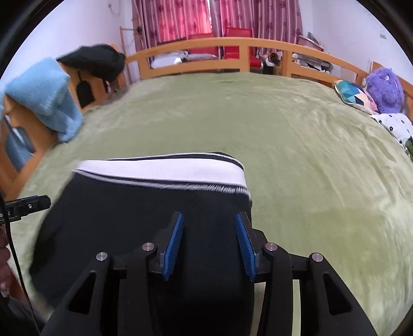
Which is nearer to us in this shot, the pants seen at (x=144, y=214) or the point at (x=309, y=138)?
the pants seen at (x=144, y=214)

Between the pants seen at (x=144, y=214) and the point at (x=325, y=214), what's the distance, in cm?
24.9cm

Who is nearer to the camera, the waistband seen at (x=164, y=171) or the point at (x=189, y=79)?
the waistband seen at (x=164, y=171)

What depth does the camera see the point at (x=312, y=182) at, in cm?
23.3cm

